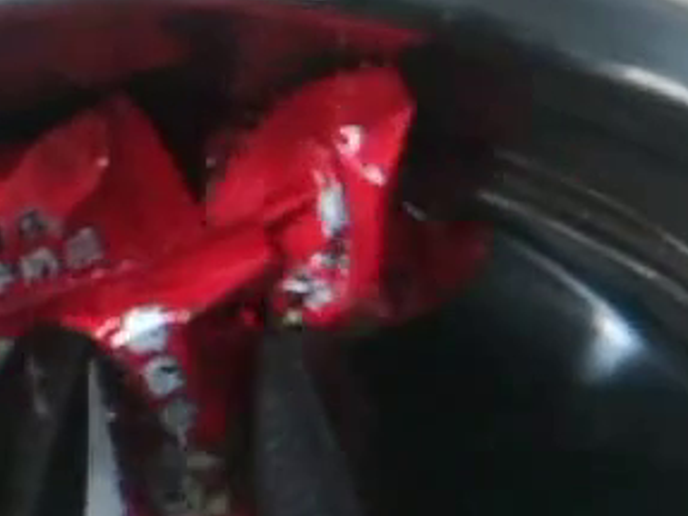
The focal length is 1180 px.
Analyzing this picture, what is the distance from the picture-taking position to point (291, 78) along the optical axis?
111 millimetres

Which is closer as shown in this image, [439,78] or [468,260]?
[439,78]

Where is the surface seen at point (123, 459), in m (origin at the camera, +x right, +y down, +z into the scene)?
(-0.022, 0.020, 0.118)

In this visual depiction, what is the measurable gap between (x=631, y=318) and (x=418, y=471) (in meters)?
0.051

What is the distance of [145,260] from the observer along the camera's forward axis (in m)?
0.126

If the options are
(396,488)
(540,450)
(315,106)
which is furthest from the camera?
(540,450)

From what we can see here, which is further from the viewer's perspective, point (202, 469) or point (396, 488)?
point (202, 469)

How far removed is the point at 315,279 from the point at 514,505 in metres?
0.041

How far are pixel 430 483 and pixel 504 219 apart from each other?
44 millimetres

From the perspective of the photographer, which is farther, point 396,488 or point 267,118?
point 267,118

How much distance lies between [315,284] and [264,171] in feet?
0.038

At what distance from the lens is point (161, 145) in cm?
12.8

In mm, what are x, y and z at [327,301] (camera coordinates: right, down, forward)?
(-2, 4, 113)

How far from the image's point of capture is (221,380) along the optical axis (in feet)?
0.378

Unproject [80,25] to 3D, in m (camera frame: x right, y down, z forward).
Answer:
(-0.024, -0.021, 0.105)

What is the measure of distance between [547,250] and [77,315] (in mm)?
50

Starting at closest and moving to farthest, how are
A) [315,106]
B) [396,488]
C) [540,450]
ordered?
[396,488] < [315,106] < [540,450]

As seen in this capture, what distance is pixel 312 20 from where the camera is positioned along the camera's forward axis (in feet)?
0.328

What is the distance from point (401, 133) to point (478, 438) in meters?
0.044

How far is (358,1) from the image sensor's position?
0.096m

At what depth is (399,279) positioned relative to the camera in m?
0.121

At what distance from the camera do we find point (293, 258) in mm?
113

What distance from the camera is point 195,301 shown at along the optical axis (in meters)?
0.112
